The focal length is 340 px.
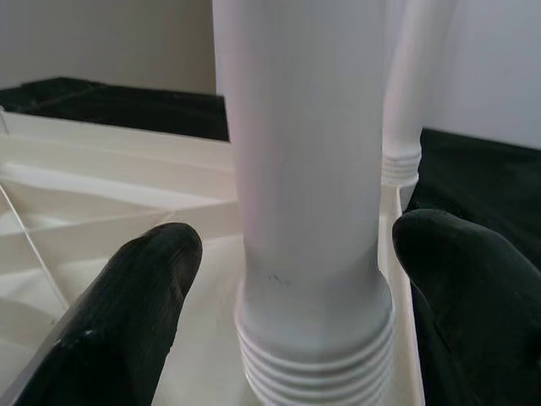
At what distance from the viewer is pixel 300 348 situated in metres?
0.09

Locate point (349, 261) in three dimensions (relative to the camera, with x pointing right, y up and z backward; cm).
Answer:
(2.0, -1.6, -8.4)

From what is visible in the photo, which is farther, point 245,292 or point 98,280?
point 245,292

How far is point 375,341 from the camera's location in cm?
8.9

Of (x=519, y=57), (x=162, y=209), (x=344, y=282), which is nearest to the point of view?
(x=344, y=282)

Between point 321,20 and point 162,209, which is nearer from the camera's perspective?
point 321,20

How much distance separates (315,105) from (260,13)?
0.068ft

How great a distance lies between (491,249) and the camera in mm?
72

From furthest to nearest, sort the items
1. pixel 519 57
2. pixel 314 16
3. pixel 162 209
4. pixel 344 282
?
pixel 519 57 → pixel 162 209 → pixel 344 282 → pixel 314 16

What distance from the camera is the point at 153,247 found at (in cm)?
7.8

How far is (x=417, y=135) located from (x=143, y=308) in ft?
0.82

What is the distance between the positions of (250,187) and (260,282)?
2.6cm

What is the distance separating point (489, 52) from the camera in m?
0.37

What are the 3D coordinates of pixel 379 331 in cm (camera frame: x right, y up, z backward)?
(3.0, -3.6, -9.1)

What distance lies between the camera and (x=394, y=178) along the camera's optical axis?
270 mm

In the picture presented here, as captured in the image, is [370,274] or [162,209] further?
[162,209]

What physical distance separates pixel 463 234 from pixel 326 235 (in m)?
0.03

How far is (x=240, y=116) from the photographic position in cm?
7.7

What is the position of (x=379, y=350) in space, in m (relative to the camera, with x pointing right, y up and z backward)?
(0.029, -0.040, -0.090)

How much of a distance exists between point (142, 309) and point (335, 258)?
0.145 ft

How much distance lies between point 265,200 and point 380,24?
4.5 centimetres

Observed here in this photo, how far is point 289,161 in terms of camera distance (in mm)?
76

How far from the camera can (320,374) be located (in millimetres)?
84
